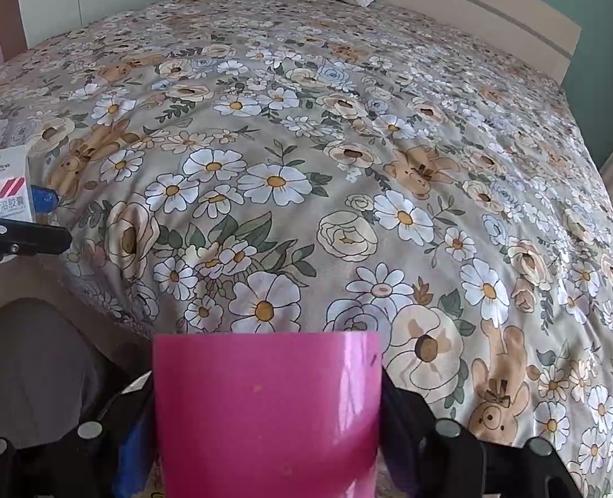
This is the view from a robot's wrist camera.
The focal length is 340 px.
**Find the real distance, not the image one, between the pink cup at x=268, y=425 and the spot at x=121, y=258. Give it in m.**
Looks like 0.346 m.

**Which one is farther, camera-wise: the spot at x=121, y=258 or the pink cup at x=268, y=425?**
The spot at x=121, y=258.

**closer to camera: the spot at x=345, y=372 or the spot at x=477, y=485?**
I'd say the spot at x=477, y=485.

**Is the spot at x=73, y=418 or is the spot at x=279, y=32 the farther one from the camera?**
I think the spot at x=279, y=32.

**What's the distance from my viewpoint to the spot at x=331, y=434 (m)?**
Roughly 0.069 m from the viewpoint.

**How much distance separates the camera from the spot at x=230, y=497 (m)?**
Looks like 0.065 m.

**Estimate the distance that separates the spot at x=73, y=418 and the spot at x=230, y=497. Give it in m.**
Straight line: 0.444 m.

